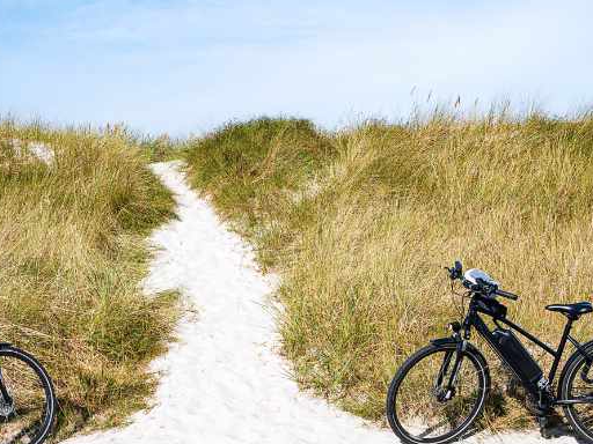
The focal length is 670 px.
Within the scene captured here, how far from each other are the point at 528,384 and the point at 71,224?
21.8 feet

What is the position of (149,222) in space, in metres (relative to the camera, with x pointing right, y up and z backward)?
(-2.51, -0.01, -11.27)

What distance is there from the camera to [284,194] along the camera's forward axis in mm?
11534

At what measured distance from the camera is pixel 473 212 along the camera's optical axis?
10006 millimetres

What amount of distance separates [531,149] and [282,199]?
15.0ft

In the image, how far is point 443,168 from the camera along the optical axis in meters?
11.2

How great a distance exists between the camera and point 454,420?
5.71 meters

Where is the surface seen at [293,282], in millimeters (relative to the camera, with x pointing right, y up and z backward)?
(-40, -755, -8297)

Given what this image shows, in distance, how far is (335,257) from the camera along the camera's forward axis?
821cm

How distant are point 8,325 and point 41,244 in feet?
7.34

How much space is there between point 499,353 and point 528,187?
232 inches

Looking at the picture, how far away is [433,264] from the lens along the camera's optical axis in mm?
8232

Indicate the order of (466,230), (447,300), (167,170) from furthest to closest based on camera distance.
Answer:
(167,170) → (466,230) → (447,300)

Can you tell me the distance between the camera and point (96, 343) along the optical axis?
21.9 feet

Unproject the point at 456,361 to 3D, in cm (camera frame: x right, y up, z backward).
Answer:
(125, -109, -532)

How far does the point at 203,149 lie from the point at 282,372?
8.99m

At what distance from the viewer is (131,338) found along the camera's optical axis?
699 cm

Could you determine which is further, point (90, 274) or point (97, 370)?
point (90, 274)

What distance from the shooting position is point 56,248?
8.48m

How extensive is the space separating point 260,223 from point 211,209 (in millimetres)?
1822

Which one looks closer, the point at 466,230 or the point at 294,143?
the point at 466,230

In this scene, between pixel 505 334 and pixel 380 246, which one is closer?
pixel 505 334

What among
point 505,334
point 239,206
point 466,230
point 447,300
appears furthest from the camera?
point 239,206
